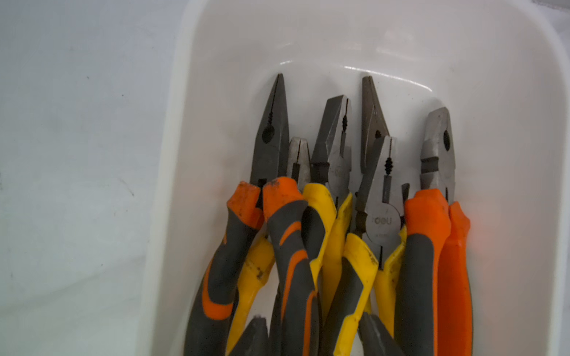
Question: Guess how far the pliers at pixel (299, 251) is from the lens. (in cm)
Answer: 10.2 cm.

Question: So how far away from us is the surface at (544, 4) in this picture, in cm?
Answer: 17.2 cm.

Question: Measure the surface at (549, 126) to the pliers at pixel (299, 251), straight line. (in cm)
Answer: 12.1 cm.

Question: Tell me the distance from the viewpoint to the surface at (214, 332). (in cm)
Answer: 10.9 cm.

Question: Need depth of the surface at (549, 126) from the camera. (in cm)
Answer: 9.7 cm.

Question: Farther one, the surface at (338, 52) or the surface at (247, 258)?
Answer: The surface at (338, 52).

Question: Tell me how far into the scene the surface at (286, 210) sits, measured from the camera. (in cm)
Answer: 11.0 cm.

